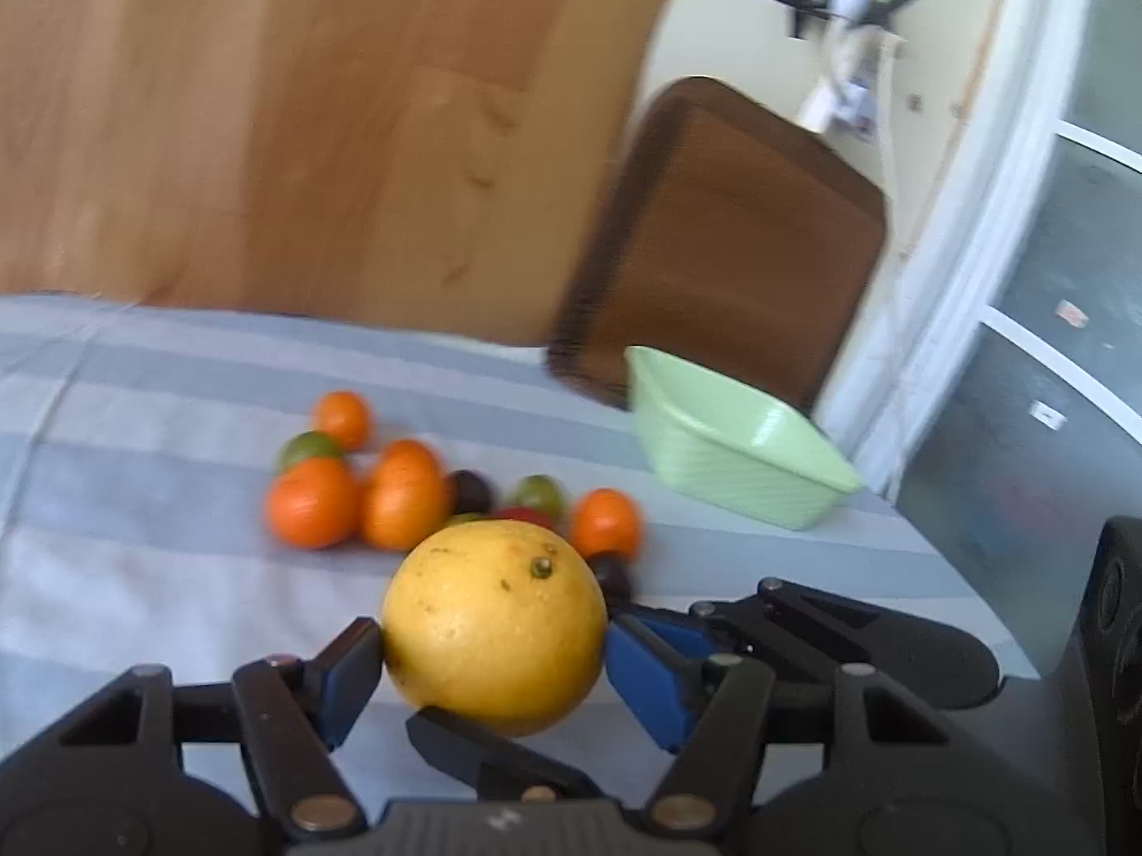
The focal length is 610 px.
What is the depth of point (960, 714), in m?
0.110
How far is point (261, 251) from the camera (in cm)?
42.8
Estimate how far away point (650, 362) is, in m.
0.505
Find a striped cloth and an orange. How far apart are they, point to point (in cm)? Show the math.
Striped cloth: at (49, 470), depth ≈ 21.3 cm
Orange: at (313, 504), depth ≈ 22.3 cm
Difference across the image ≈ 12.8 cm
Depth difference = 22.3 − 21.3 = 1.0 cm
Total distance = √(difference across the image² + depth difference²) = √(12.8² + 1.0²) = 12.8 cm
